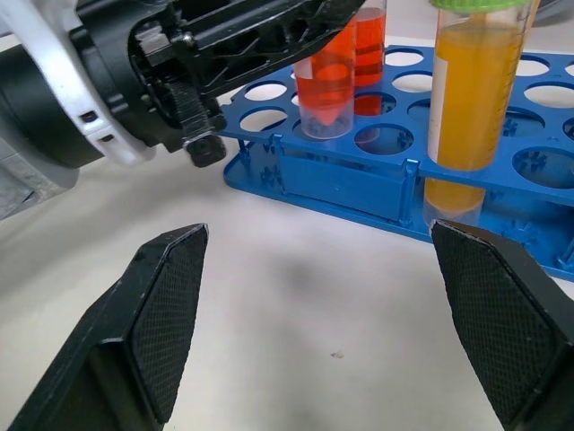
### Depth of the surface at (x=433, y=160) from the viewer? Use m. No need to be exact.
0.16 m

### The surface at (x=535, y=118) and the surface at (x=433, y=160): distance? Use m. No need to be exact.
0.07 m

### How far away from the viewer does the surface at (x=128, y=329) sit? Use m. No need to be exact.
0.06 m

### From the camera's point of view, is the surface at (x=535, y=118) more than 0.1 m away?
yes

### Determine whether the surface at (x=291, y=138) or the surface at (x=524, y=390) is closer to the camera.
the surface at (x=524, y=390)

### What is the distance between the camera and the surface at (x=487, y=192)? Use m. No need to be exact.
0.18 m

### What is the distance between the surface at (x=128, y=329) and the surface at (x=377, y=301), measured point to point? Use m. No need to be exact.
0.12 m

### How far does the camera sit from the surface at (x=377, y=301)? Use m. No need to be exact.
0.15 m

